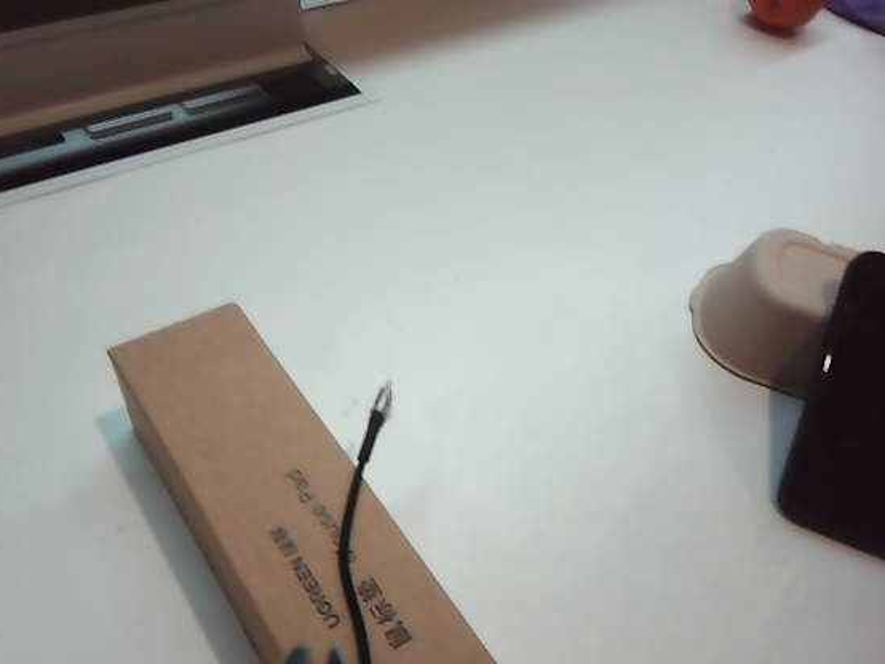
> What would you say the width of the pale tray at [765, 305] is (centimetres)? Leave out the unit.
8.8
> Tell me how far into the scene the pale tray at [765, 305] sits, measured from the camera. [centimetres] Leave out the unit.
44.5
> Checking: how far is the pale tray at [765, 305] from the cardboard box at [318, 559] (centimetres)? Leave out the unit.
32.5
